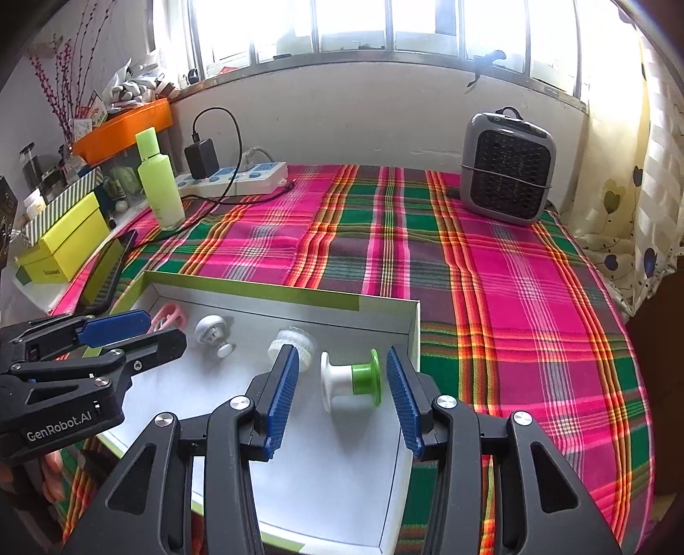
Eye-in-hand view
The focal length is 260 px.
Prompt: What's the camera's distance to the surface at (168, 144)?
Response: approximately 18.8 inches

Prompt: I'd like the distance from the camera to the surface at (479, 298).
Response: approximately 7.9 inches

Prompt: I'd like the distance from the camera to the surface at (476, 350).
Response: approximately 6.5 inches

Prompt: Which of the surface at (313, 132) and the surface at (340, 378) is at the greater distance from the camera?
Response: the surface at (313, 132)

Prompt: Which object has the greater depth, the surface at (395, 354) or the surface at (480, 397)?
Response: the surface at (480, 397)

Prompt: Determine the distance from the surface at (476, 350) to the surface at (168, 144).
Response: approximately 28.5 inches

